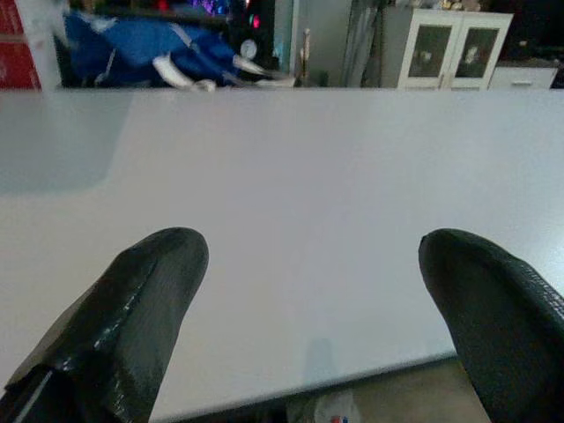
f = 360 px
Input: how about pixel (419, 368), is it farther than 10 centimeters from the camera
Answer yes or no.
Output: Yes
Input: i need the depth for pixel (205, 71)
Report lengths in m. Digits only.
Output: 0.819
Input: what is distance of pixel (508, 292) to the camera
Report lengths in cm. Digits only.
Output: 6.9
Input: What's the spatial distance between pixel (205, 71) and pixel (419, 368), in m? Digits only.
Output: 0.787
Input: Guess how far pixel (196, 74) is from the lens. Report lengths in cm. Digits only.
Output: 81.1
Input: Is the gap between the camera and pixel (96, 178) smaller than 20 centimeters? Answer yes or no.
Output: No
